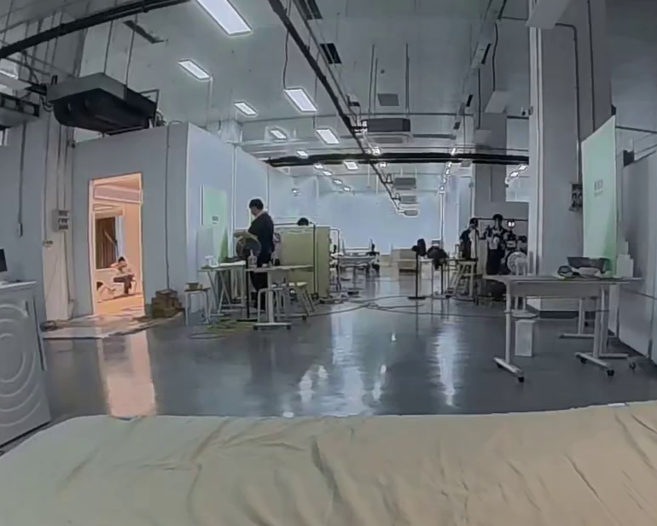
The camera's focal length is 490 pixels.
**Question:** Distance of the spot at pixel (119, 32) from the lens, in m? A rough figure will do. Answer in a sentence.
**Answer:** The camera sees the spot at pixel (119, 32) at a depth of 7.04 m.

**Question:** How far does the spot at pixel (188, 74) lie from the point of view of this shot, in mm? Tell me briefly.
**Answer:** The depth of the spot at pixel (188, 74) is 7961 mm.

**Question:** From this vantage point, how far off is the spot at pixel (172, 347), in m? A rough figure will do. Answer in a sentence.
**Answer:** The spot at pixel (172, 347) appears at a camera distance of 5.15 m.

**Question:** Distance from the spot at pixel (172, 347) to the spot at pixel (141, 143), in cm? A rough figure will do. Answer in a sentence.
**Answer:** As the crow flies, the spot at pixel (141, 143) to the spot at pixel (172, 347) is 392 cm.

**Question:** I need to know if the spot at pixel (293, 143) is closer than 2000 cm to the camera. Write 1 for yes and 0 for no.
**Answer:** 1

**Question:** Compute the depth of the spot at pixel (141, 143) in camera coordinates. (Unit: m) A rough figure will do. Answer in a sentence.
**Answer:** From the lens, the spot at pixel (141, 143) is about 7.53 m away.

